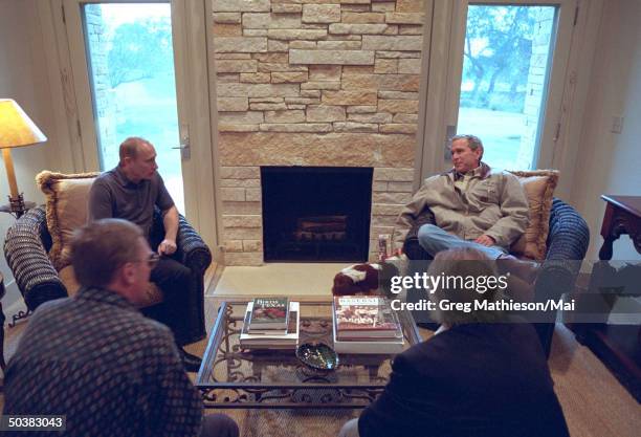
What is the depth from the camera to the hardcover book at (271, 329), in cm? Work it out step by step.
Edges: (241, 328), (299, 328)
Real size across the view ≈ 23.4 cm
Size in the image = 299 − 241 = 58 px
Focal length ≈ 480 px
Distance from the camera = focal length × real size ÷ size in the image = 480 × 23.4 ÷ 58 = 193.7 cm
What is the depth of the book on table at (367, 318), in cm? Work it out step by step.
Edges: (333, 318), (398, 318)
Real size across the view ≈ 27.0 cm
Size in the image = 398 − 333 = 65 px
Distance from the camera = focal length × real size ÷ size in the image = 480 × 27.0 ÷ 65 = 199.4 cm
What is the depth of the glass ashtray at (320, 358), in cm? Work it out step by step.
Edges: (296, 356), (338, 356)
Real size across the view ≈ 16.5 cm
Size in the image = 338 − 296 = 42 px
Distance from the camera = focal length × real size ÷ size in the image = 480 × 16.5 ÷ 42 = 188.6 cm
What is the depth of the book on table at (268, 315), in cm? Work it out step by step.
Edges: (248, 315), (288, 315)
Real size across the view ≈ 16.6 cm
Size in the image = 288 − 248 = 40 px
Distance from the camera = focal length × real size ÷ size in the image = 480 × 16.6 ÷ 40 = 199.2 cm
